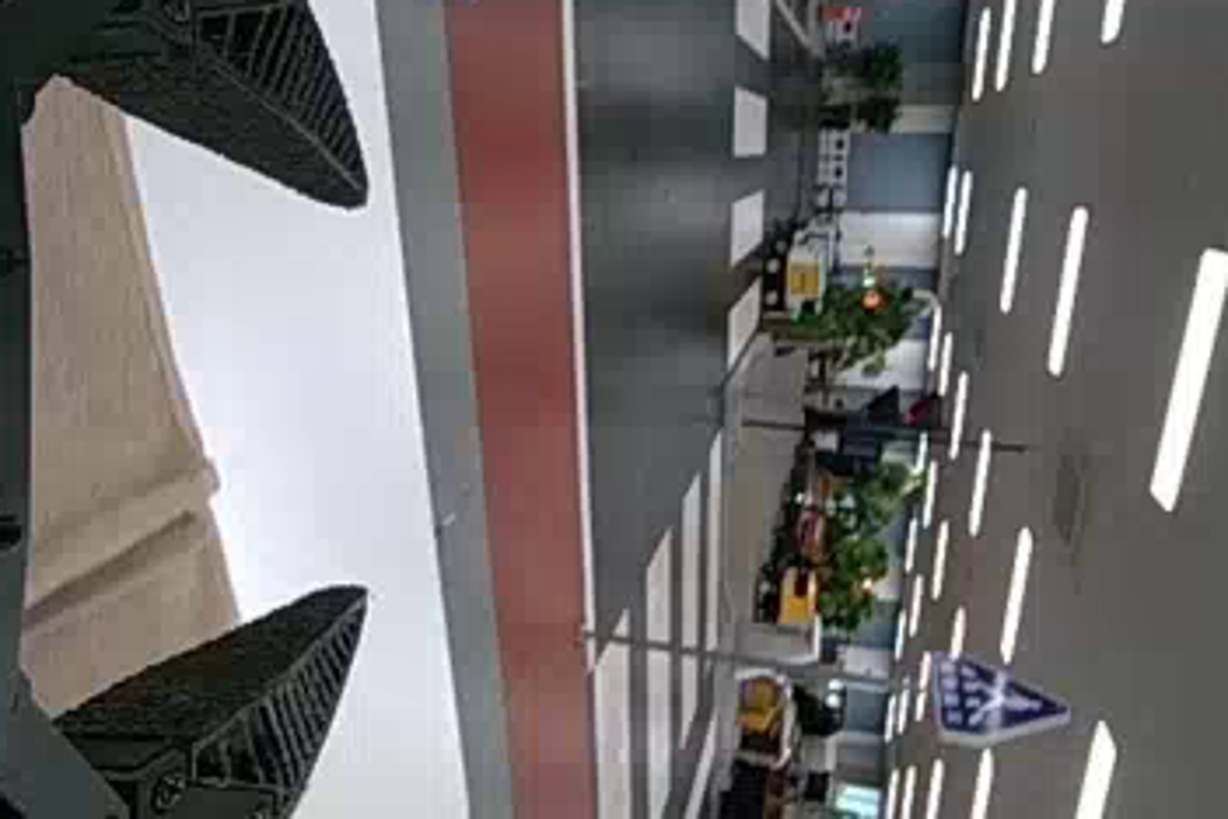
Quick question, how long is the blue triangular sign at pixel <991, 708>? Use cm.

Estimated 47.9 centimetres.

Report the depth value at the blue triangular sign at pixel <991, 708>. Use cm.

Estimated at 291.0 centimetres.

